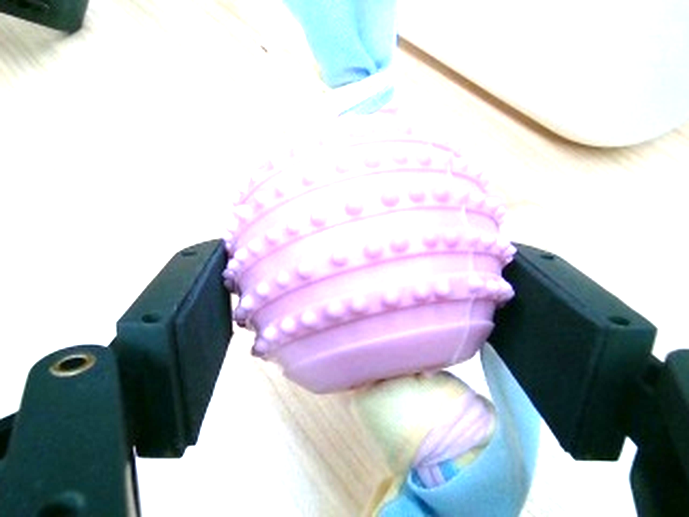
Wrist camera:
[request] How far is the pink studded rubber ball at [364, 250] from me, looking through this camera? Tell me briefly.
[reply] The depth is 7cm.
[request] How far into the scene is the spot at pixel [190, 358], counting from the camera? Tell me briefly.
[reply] 7cm or so.
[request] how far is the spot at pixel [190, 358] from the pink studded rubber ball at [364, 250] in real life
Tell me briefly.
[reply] They're about 3cm apart.
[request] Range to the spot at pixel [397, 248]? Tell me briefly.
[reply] Close to 8cm.
